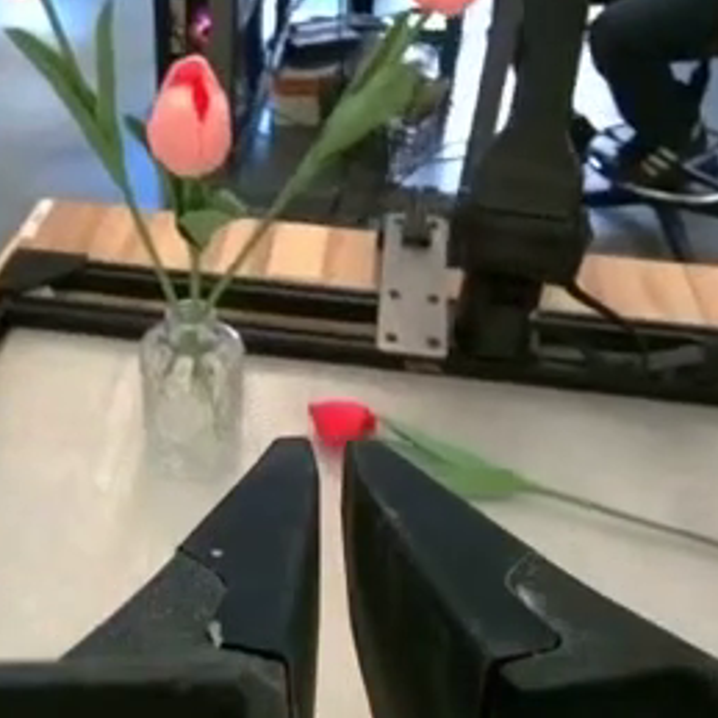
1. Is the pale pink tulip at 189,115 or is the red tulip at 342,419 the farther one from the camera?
The red tulip
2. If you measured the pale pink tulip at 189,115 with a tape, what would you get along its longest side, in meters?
0.042 meters
